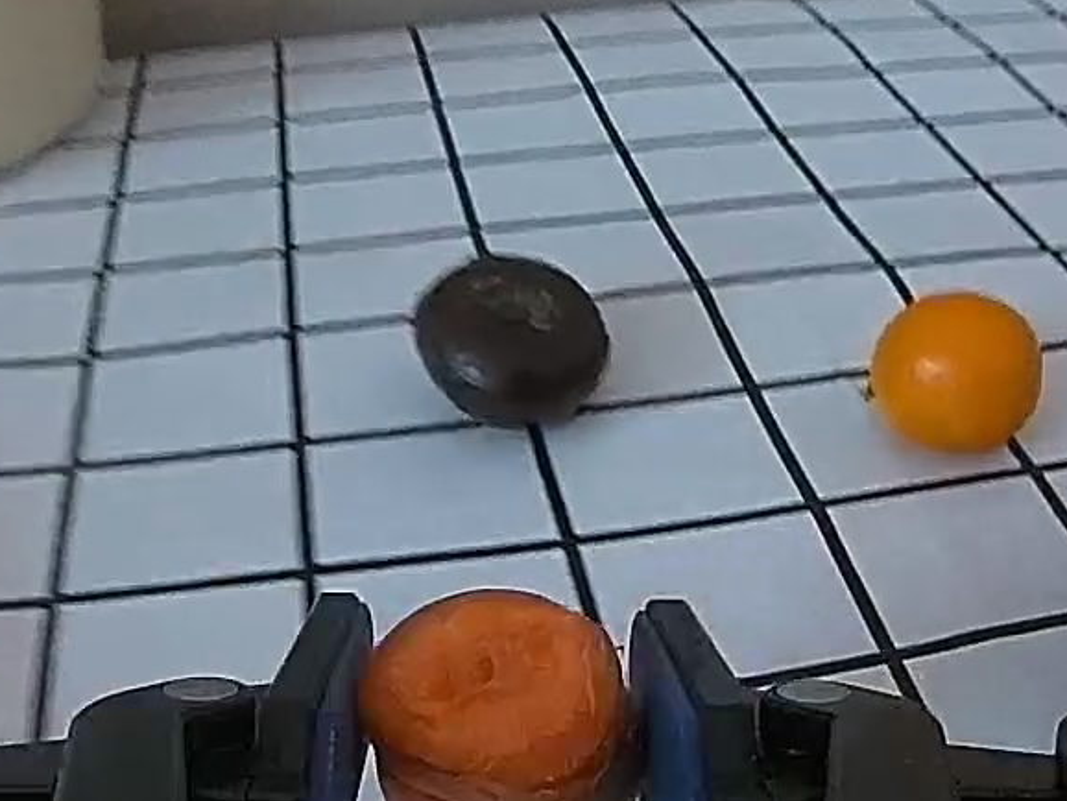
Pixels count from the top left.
> Tell me how wide the dark round fruit is. Roughly is fine.
About 4 cm
